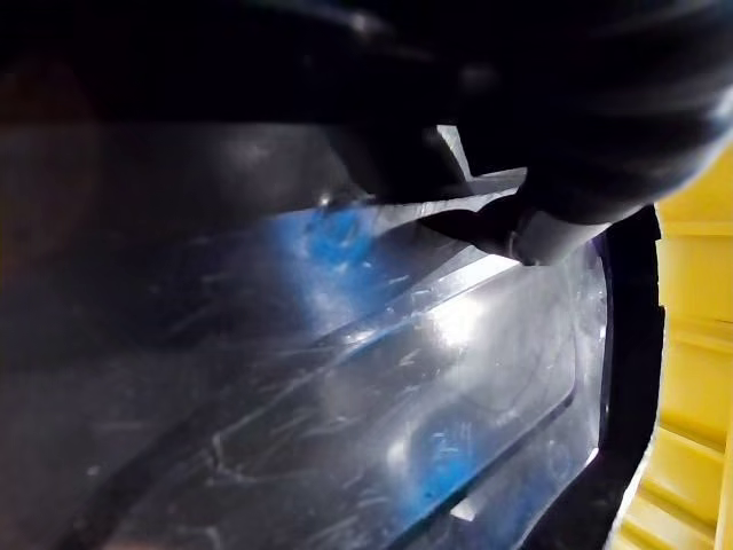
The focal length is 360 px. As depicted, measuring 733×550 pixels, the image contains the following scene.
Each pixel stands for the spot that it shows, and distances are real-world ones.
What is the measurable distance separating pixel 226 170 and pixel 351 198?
0.085ft

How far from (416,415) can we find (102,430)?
0.065 meters

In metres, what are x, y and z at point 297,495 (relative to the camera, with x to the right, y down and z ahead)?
(-0.016, 0.041, 0.074)

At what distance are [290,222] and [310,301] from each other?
0.017 meters

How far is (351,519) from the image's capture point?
0.081 meters

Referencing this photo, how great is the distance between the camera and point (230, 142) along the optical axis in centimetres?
6.3

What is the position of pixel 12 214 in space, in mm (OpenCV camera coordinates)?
(-49, -11, 48)

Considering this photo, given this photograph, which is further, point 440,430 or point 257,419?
point 440,430

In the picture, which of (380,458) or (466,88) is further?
(380,458)

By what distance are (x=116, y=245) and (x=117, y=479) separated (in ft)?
0.124

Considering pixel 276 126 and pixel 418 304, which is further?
pixel 418 304

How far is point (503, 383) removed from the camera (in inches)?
4.51

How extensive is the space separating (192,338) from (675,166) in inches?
3.07

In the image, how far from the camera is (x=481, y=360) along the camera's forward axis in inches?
4.24

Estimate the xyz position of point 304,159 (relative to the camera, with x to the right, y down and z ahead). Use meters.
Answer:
(-0.014, -0.027, 0.071)

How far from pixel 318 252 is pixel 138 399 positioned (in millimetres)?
42

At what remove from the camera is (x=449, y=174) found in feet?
0.303

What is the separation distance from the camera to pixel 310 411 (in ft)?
0.250

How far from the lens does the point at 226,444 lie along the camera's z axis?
6.7cm

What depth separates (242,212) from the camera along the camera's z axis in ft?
0.219

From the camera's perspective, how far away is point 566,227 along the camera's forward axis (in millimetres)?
61
